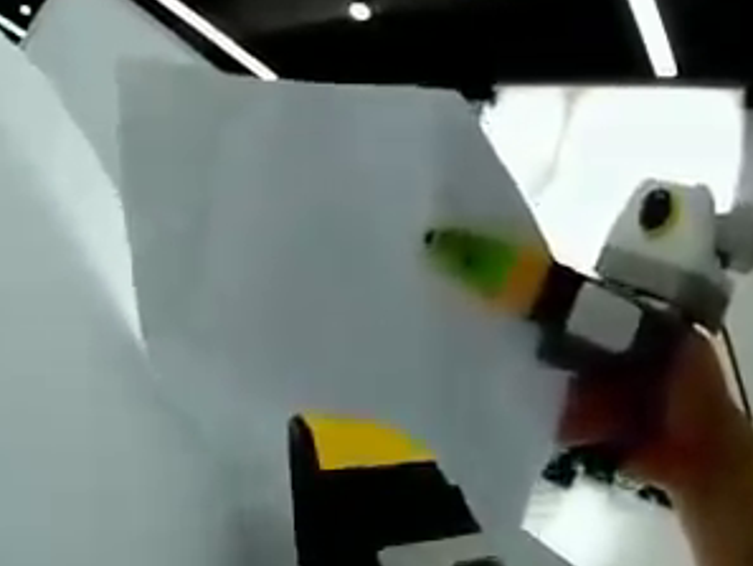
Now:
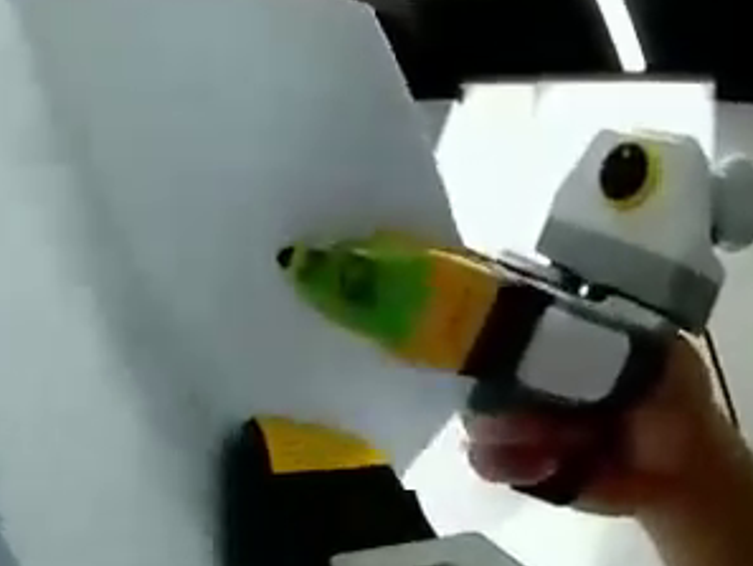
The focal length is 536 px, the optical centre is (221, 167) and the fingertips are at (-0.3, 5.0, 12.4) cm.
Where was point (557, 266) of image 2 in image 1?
[609, 279]
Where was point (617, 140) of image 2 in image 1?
[652, 187]
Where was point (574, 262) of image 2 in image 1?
[621, 276]
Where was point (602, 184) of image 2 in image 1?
[641, 218]
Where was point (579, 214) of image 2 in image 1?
[625, 241]
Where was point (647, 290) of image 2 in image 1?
[670, 292]
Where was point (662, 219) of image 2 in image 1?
[682, 243]
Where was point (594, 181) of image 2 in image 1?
[636, 217]
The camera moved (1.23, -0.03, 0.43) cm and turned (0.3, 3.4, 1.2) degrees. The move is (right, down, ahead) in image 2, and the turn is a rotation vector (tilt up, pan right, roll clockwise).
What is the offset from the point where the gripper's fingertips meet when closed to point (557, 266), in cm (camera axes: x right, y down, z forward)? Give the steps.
Match in image 1: (609, 279)
Lens distortion: too large to triangulate
Estimated depth ≈ 17.6 cm
Right of the camera ≈ 13.1 cm
Down from the camera ≈ 3.9 cm
Offset = (right, down, depth) - fingertips = (13.1, 3.9, 17.6) - (-0.3, 5.0, 12.4) = (13.4, -1.1, 5.2) cm
Is that point where the fingertips would close? no
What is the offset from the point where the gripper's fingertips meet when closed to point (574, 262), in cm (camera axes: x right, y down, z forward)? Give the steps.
Match in image 1: (621, 276)
Lens distortion: too large to triangulate
Estimated depth ≈ 16.7 cm
Right of the camera ≈ 13.3 cm
Down from the camera ≈ 3.6 cm
Offset = (right, down, depth) - fingertips = (13.3, 3.6, 16.7) - (-0.3, 5.0, 12.4) = (13.6, -1.4, 4.3) cm
Is that point where the fingertips would close? no
